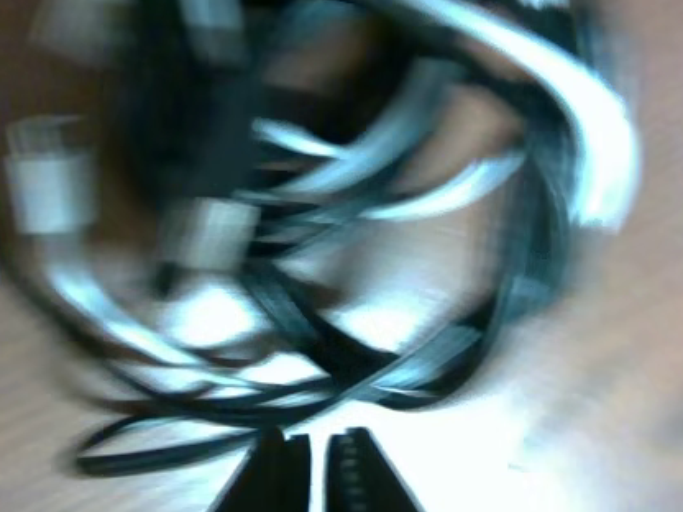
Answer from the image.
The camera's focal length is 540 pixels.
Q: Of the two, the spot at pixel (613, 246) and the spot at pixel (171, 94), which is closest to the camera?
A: The spot at pixel (171, 94).
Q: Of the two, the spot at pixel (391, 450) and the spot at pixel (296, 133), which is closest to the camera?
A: The spot at pixel (296, 133).
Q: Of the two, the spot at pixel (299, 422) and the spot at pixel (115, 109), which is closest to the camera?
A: The spot at pixel (115, 109).
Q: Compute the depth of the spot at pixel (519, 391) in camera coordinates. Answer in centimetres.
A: 17.2 cm.
